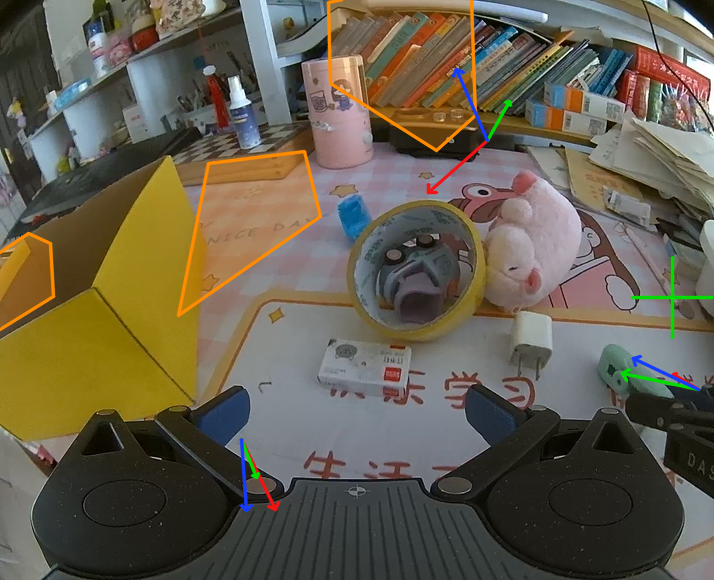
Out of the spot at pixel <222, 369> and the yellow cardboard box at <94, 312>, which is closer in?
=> the yellow cardboard box at <94, 312>
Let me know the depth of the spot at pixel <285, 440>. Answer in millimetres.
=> 191 mm
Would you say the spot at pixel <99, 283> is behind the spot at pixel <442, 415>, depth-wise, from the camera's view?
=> no
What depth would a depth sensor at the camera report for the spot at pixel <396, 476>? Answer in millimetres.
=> 169 mm
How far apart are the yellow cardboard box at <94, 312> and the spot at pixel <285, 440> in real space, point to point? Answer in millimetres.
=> 135 mm
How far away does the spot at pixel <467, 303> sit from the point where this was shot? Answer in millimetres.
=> 188 mm
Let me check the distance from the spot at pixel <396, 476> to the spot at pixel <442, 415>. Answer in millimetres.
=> 47 mm
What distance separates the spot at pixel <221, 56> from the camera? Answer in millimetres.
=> 673 mm
